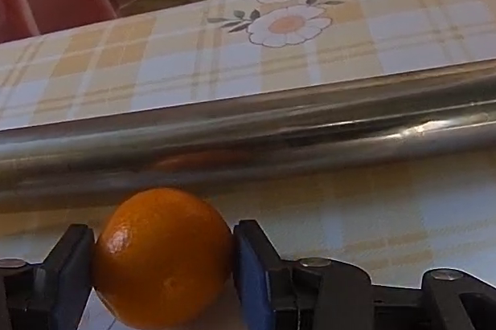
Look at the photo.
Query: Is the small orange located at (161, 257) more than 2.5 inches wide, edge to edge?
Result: no
